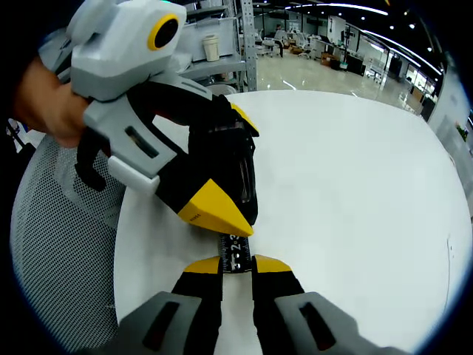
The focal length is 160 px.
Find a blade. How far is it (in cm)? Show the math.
Location: (235, 252)
Endpoints: (221, 254), (249, 252)
Apparent size = sqrt((249 - 221)^2 + (254 - 252)^2) = 28 px
Physical size: about 2.2 cm
Depth = focal length * physical size / apparent size = 160 * 2.2 / 28 = 12.6 cm
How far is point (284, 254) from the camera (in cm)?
12.8
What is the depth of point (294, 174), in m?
0.173
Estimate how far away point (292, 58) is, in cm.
294.2
